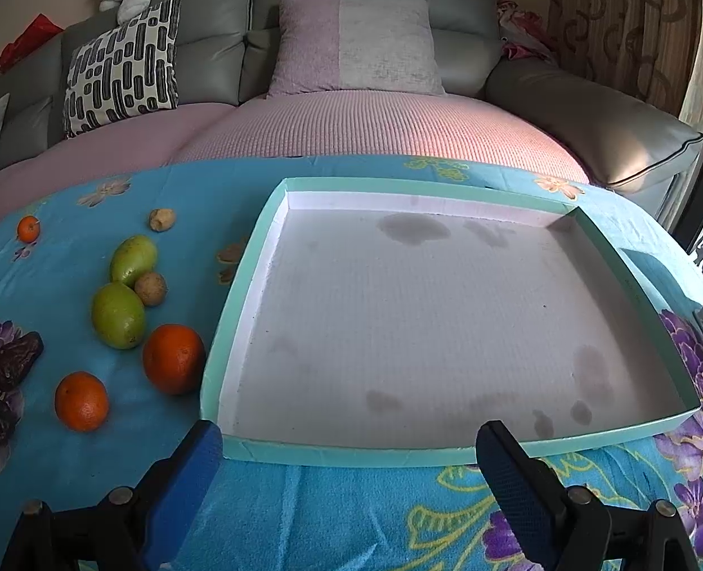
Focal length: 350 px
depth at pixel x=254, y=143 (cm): 47
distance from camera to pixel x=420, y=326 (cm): 21
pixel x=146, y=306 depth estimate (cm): 22
